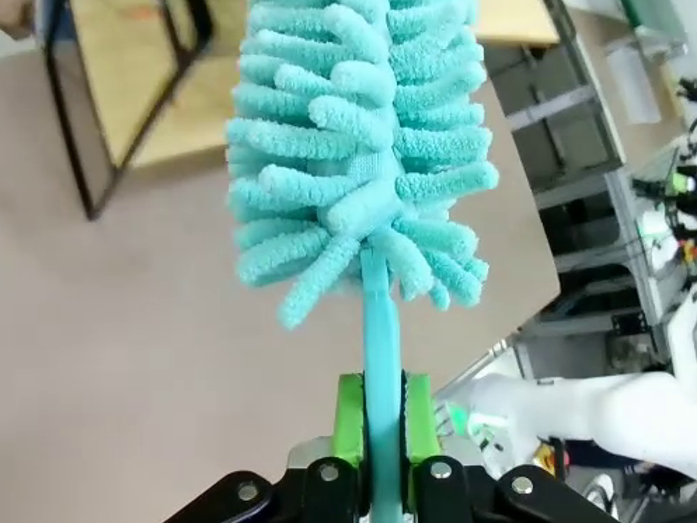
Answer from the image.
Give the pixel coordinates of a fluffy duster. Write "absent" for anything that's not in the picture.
x=359, y=131

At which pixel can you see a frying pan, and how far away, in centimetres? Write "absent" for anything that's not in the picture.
absent

